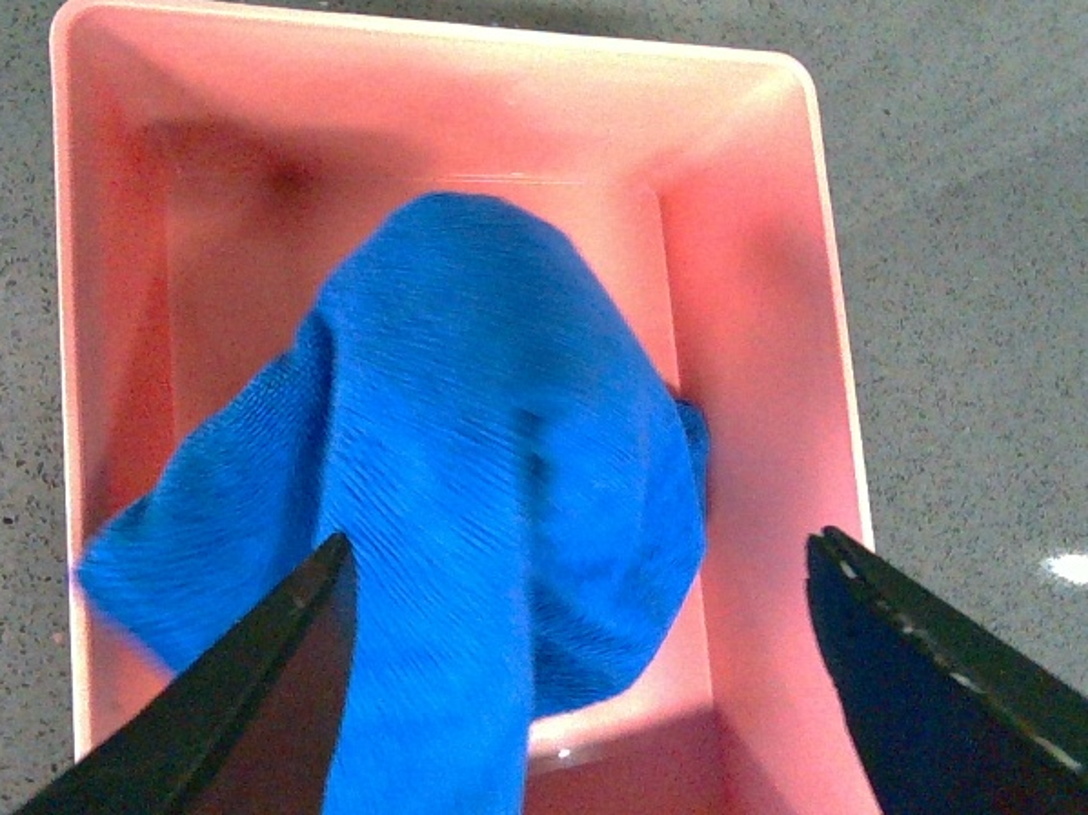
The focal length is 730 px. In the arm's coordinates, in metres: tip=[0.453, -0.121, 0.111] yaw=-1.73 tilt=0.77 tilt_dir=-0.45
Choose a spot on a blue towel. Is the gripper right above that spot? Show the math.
Blue towel: at (490, 470)
Going straight down, the gripper lands at: (441, 543)
Offset right in the image ≈ 0.012 m
Offset up in the image ≈ 0.019 m
Image right, in the arm's axes = (cos(yaw), sin(yaw)) = (cos(-1.73), sin(-1.73)) = (-0.159, -0.987)
Image up, in the arm's axes = (-sin(yaw), cos(yaw)) = (0.987, -0.159)
Move = offset right × image right + offset up × image up = 0.012 × (-0.159, -0.987) + 0.019 × (0.987, -0.159) = (0.017, -0.015) m
Target = tip + move = (0.453, -0.121) + (0.017, -0.015) = (0.470, -0.136) m
Distance to move = √(0.017² + (-0.015)²) = 0.023 m
Lined up (within 0.02 m)? 0.023 ≥ 0.02, so no
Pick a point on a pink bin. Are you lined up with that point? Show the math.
Pink bin: at (417, 90)
Going straight down, the gripper lands at: (441, 543)
Offset right in the image ≈ -0.005 m
Offset up in the image ≈ 0.154 m
Image right, in the arm's axes = (cos(yaw), sin(yaw)) = (cos(-1.73), sin(-1.73)) = (-0.159, -0.987)
Image up, in the arm's axes = (-sin(yaw), cos(yaw)) = (0.987, -0.159)
Move = offset right × image right + offset up × image up = -0.005 × (-0.159, -0.987) + 0.154 × (0.987, -0.159) = (0.153, -0.020) m
Target = tip + move = (0.453, -0.121) + (0.153, -0.020) = (0.606, -0.141) m
Distance to move = √(0.153² + (-0.020)²) = 0.154 m
Lined up (within 0.02 m)? 0.154 ≥ 0.02, so no
